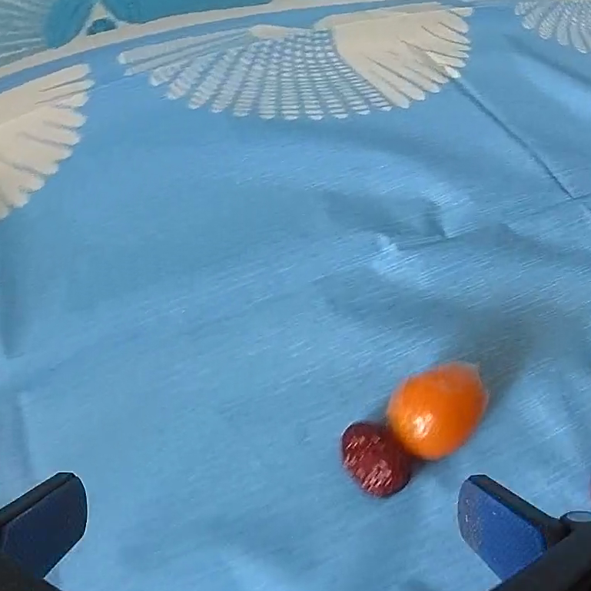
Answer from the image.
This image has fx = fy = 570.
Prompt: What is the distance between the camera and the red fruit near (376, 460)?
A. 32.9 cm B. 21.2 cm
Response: B

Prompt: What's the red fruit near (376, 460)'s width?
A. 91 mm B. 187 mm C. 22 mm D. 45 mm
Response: C

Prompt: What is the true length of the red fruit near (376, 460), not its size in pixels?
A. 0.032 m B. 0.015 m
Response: A

